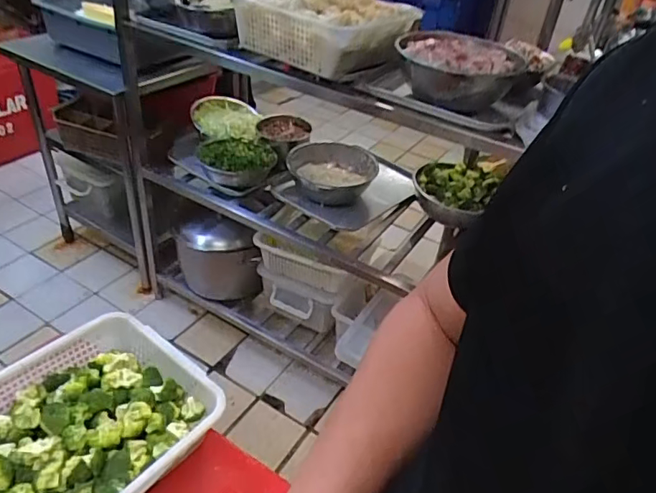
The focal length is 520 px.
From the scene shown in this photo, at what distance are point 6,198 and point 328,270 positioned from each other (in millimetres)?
1433

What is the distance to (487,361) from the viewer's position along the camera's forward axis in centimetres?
35.2

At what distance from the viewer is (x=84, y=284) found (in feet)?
6.085

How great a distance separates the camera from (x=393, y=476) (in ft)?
1.244

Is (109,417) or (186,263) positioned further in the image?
(186,263)

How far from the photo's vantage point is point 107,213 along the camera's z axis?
1.865 metres

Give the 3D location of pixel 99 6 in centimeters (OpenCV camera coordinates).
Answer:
(-59.5, -62.3, 135.8)

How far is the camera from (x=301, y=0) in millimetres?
1046

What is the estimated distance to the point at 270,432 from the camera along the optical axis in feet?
5.122

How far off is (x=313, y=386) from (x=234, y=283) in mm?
419

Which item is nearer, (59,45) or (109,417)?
(109,417)

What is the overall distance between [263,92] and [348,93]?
159.0 centimetres

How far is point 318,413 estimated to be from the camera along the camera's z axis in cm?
161.6

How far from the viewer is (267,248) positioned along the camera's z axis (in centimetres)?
156.1

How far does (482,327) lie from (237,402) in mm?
1381

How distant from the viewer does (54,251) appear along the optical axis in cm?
198.6

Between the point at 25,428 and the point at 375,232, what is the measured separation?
0.952 m

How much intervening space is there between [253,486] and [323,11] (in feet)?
2.994

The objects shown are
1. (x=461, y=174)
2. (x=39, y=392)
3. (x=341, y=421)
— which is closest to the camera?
(x=341, y=421)

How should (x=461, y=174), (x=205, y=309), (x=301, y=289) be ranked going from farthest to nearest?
(x=205, y=309) > (x=301, y=289) > (x=461, y=174)

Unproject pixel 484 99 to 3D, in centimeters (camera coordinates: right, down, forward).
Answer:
(30.8, -29.0, 103.0)

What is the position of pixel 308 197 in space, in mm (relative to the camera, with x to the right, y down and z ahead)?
(-53, -135, 1458)
